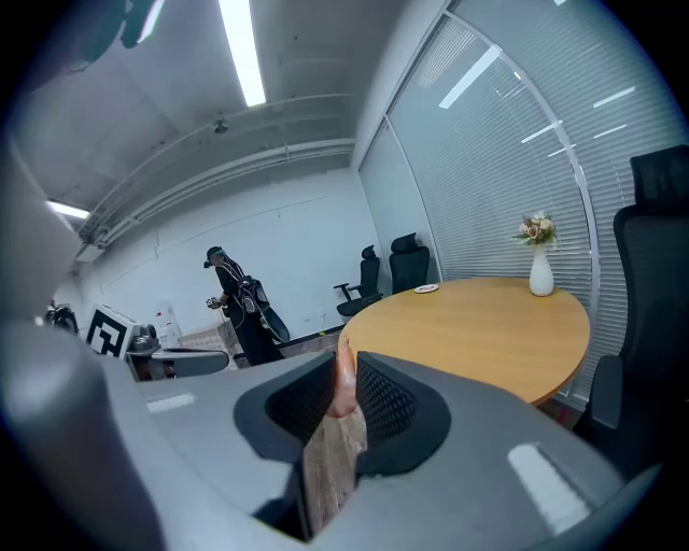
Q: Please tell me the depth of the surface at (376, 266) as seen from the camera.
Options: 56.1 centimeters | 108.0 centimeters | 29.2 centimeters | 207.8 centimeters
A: 207.8 centimeters
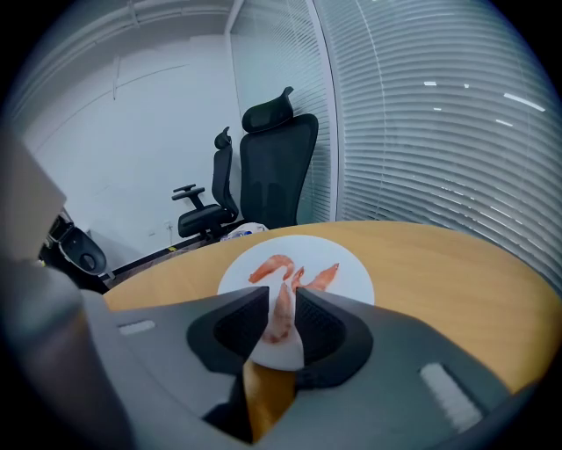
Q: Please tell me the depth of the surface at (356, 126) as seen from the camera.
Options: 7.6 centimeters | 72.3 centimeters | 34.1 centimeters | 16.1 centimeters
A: 34.1 centimeters
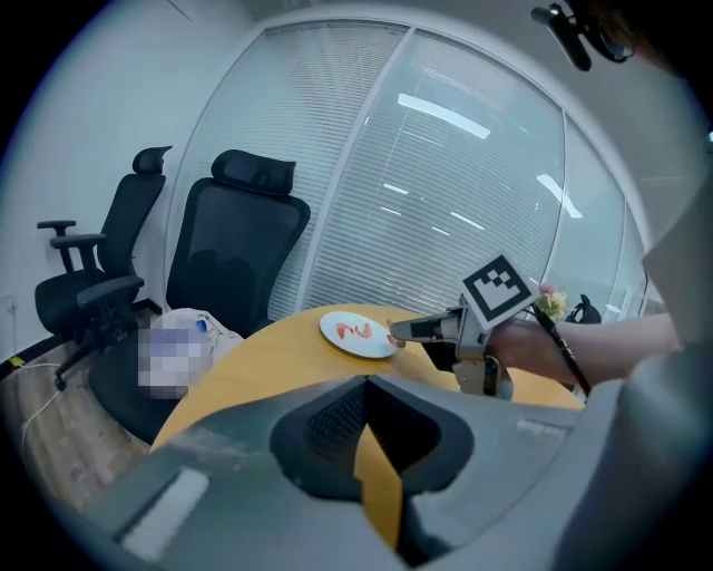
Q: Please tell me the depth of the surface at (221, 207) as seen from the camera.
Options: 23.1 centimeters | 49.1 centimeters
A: 49.1 centimeters
